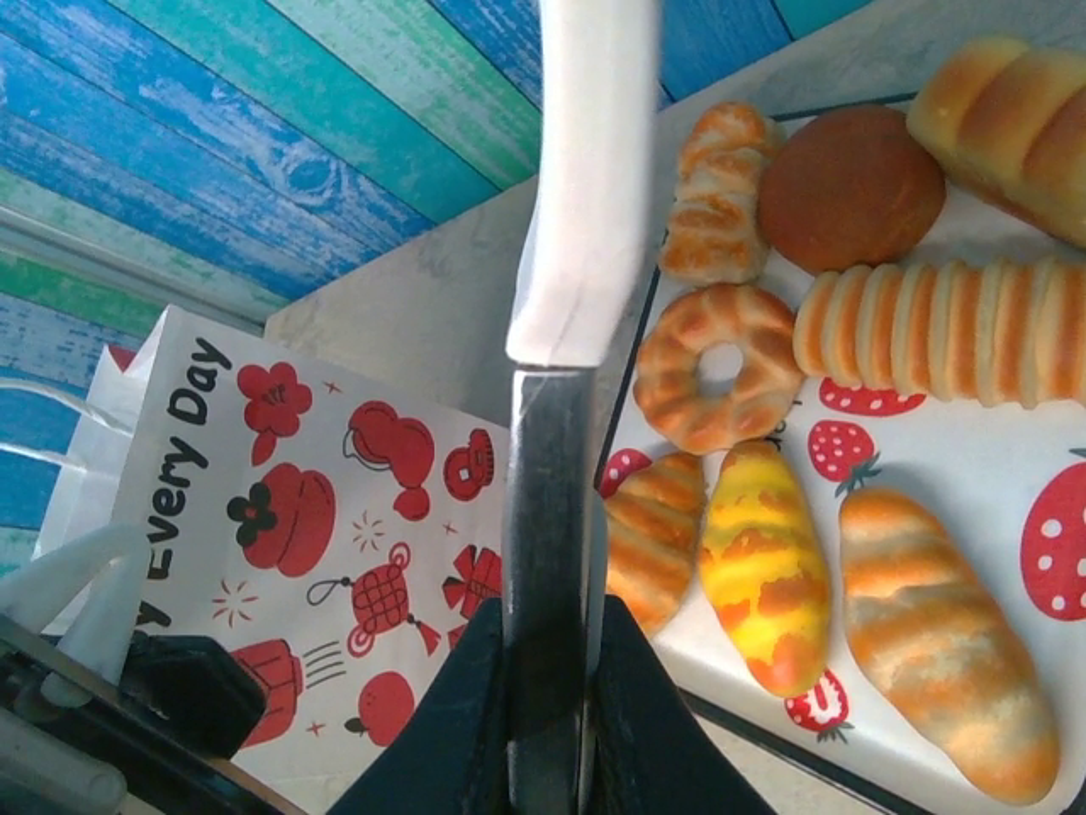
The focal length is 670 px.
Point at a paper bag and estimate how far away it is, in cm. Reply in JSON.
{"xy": [321, 544], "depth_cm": 33.9}
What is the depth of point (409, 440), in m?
0.41
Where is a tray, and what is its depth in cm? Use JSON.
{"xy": [969, 452], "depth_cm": 31.0}
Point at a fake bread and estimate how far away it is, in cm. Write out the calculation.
Position in the image: (764, 567)
Opposite edges: (727, 456), (800, 692)
Size in pixels = sqrt((800 - 727)**2 + (692 - 456)**2) = 247 px
Physical size ~ 12.1 cm
Distance from the camera = focal length * physical size / size in pixels = 670 * 12.1 / 247 = 32.8 cm
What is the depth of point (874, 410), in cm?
34.3
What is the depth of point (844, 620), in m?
0.31
